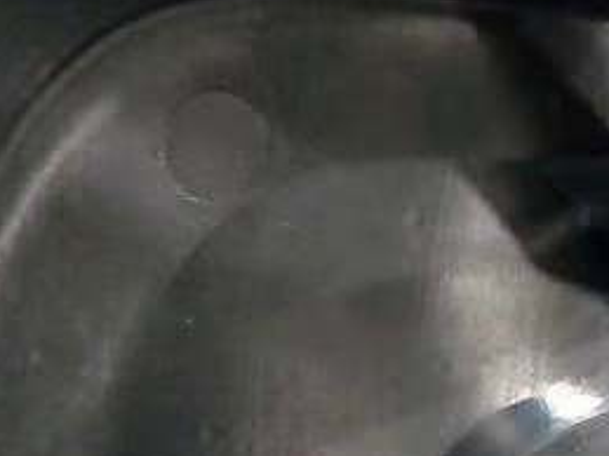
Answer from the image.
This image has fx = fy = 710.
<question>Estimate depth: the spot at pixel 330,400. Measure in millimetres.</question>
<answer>106 mm</answer>
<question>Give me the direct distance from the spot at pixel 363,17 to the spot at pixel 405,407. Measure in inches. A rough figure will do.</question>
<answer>2 in</answer>
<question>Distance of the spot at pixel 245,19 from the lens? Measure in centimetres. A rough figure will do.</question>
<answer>10 cm</answer>
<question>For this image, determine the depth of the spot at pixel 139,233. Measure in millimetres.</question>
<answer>96 mm</answer>
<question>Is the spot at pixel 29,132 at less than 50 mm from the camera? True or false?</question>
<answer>false</answer>
